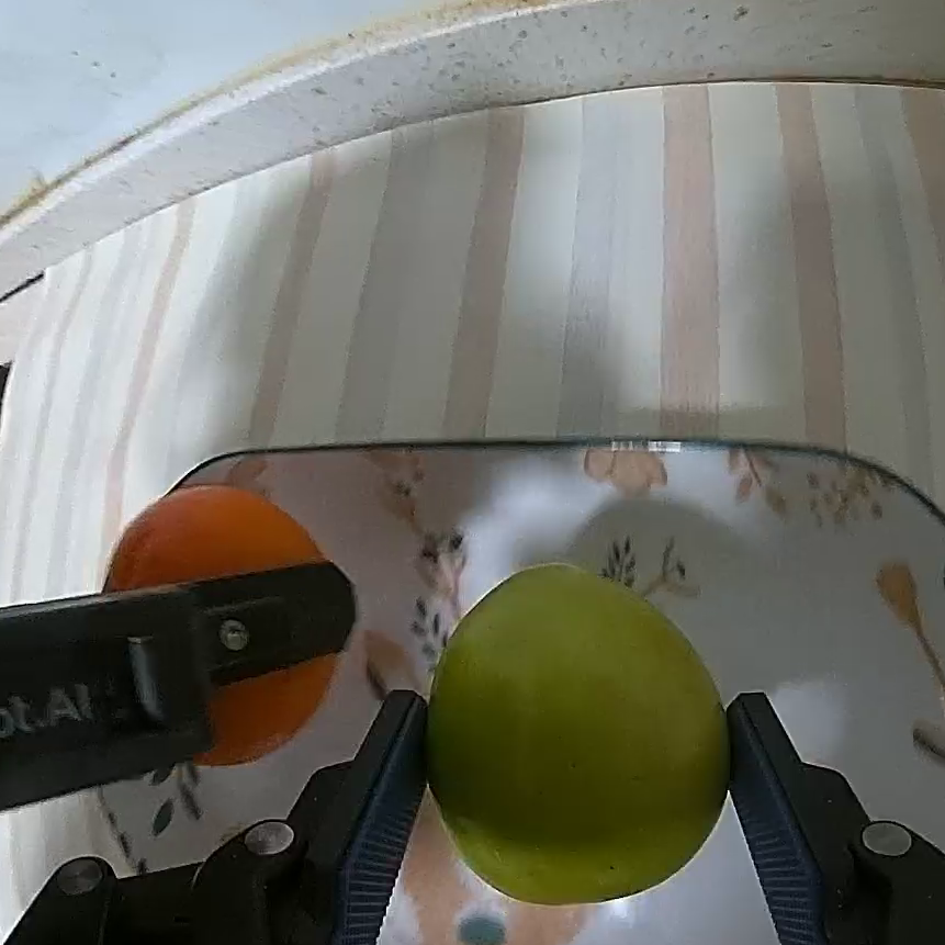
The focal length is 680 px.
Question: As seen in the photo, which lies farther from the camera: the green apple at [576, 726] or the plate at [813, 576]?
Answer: plate

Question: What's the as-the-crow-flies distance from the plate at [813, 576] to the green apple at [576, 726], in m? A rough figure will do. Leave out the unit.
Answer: 0.08

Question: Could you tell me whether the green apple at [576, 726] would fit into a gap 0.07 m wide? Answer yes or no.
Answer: yes

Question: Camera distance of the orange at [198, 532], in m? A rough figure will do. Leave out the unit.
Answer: 0.13

